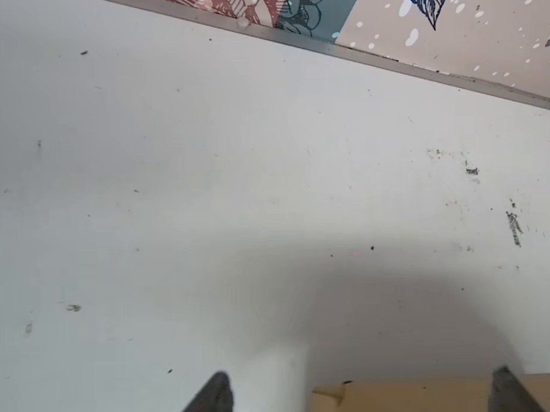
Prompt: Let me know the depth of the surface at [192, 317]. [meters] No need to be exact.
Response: About 0.33 m.

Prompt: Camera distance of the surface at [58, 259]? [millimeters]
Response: About 311 mm.

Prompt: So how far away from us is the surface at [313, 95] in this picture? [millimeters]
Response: About 450 mm.

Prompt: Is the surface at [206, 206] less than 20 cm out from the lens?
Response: No.

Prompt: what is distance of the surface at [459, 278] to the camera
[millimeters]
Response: About 435 mm.

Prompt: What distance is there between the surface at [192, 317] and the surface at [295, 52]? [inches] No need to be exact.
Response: About 12 in.

